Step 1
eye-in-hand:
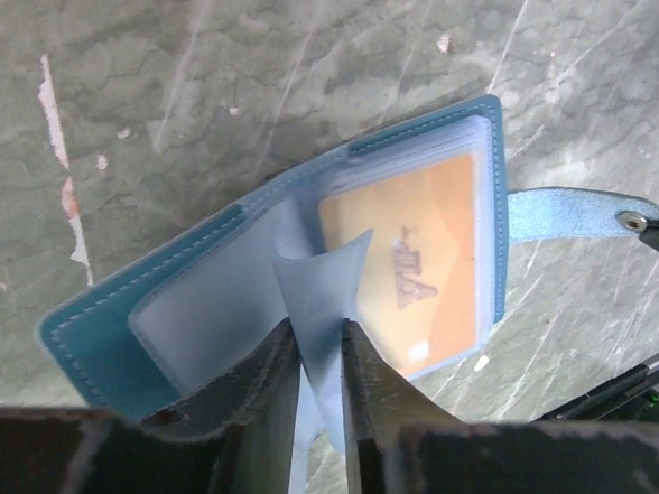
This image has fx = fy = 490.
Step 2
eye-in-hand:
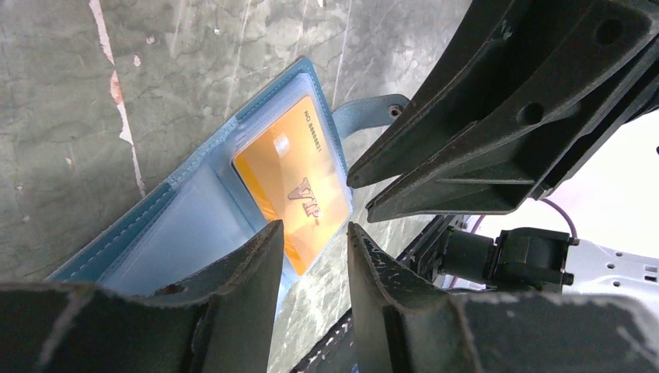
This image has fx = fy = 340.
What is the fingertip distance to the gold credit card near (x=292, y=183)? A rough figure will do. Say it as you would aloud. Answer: Three centimetres
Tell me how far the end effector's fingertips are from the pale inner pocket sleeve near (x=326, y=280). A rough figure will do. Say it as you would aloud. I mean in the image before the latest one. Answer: Two centimetres
